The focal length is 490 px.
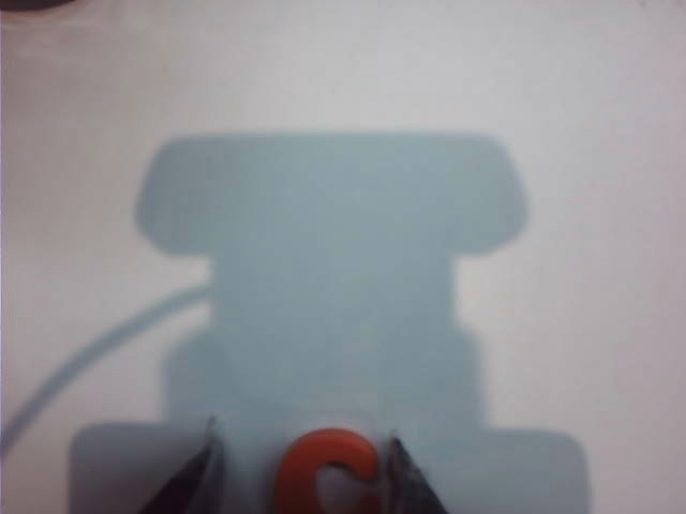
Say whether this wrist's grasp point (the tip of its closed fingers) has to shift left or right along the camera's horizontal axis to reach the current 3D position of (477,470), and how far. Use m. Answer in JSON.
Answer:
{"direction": "right", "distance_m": 0.036}

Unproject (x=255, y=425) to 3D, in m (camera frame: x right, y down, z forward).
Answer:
(-0.020, 0.036, 0.104)

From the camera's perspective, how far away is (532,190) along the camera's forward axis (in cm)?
10.3

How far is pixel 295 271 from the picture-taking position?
4.11 inches

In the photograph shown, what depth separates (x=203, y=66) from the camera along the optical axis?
106mm

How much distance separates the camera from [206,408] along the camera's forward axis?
10.4cm

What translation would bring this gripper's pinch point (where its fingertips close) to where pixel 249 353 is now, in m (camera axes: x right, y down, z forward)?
(-0.012, -0.016, 0.009)

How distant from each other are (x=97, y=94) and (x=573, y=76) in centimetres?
10.2

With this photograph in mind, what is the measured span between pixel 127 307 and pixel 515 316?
83mm

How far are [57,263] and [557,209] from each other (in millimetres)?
108

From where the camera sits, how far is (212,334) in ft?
0.34

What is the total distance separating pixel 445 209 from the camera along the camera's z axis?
10.3 centimetres

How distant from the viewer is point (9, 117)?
0.354ft

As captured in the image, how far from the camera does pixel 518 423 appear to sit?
0.10 metres

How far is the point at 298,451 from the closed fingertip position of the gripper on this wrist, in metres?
0.004

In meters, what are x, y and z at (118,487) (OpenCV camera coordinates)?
(-0.049, 0.050, 0.105)

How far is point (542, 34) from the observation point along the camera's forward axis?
0.10 metres

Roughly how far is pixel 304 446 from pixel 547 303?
0.189 ft

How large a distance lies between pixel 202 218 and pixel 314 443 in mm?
53

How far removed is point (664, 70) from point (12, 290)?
0.15m

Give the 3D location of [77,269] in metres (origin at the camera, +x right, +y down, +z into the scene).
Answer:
(-0.059, 0.003, 0.106)
